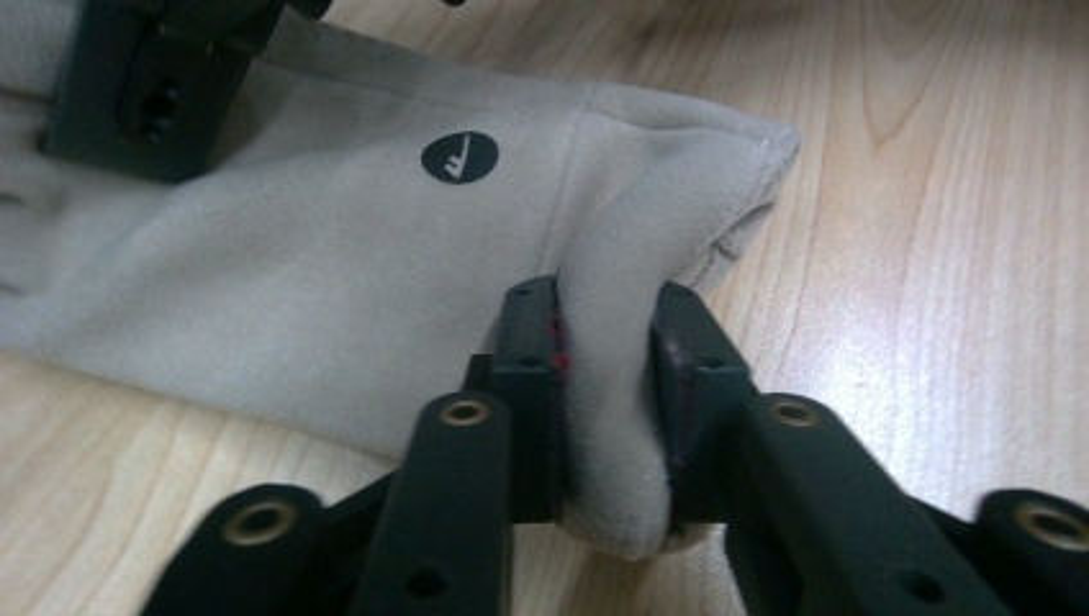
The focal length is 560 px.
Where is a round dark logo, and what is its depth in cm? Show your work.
Pixel: (458, 160)
Edge pixels: (422, 157), (496, 157)
Apparent size = 496 − 422 = 74 px
Physical size ≈ 1.7 cm
Depth = focal length × physical size ÷ apparent size = 560 × 1.7 ÷ 74 = 12.9 cm
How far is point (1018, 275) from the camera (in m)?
0.116
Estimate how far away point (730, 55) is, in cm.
15.3
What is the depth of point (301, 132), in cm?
13.6
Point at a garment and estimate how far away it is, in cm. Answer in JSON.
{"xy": [273, 288], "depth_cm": 11.1}
